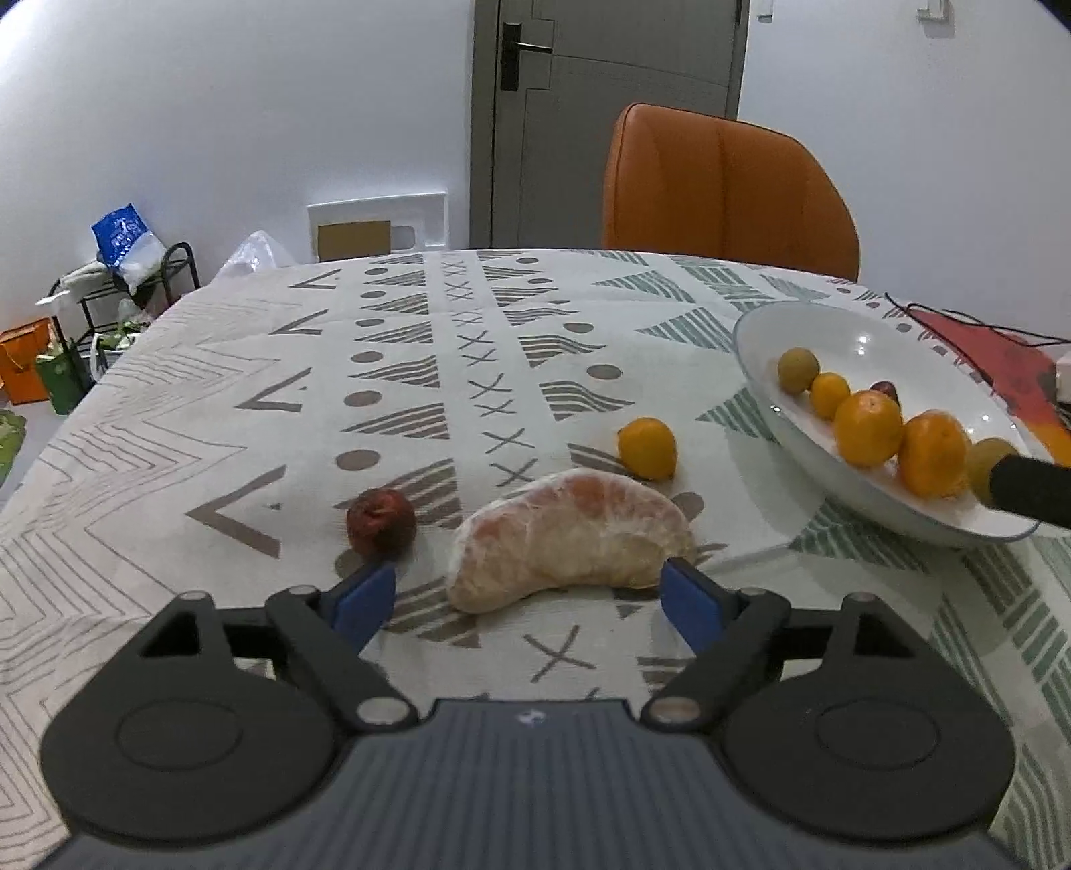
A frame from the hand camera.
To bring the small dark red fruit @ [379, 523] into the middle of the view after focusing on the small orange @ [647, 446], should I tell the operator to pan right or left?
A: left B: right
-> A: left
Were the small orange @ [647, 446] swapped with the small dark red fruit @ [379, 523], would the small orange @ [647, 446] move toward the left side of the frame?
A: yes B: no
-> A: yes
